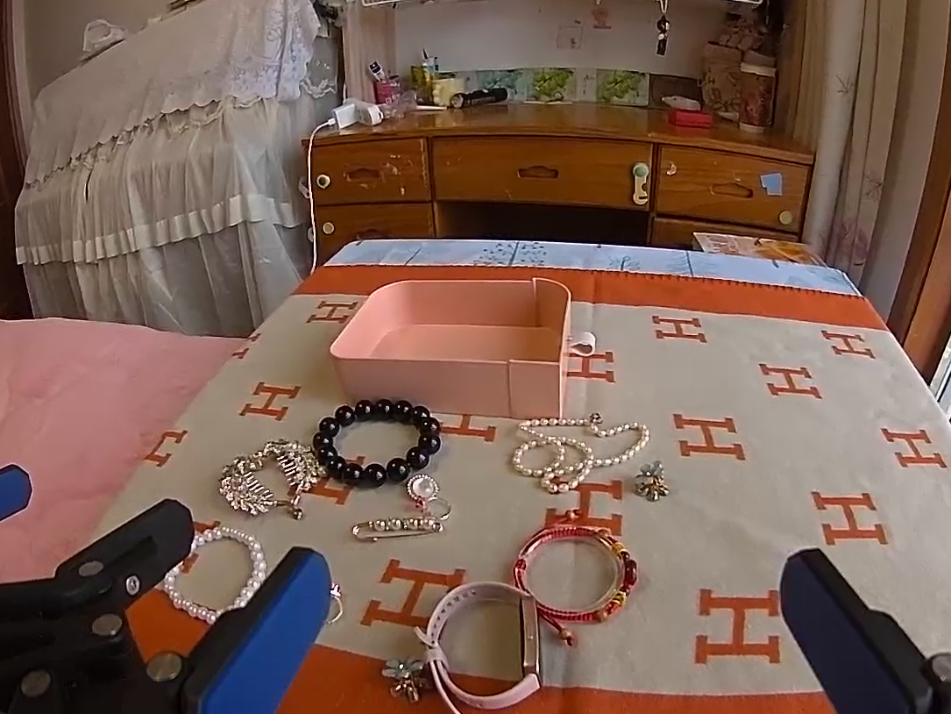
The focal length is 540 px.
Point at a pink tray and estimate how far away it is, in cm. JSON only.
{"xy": [507, 327], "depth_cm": 48.7}
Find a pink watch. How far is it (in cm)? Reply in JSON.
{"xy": [473, 593], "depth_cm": 26.4}
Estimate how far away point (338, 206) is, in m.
1.193
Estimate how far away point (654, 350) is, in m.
0.460
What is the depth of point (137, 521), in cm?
11.0
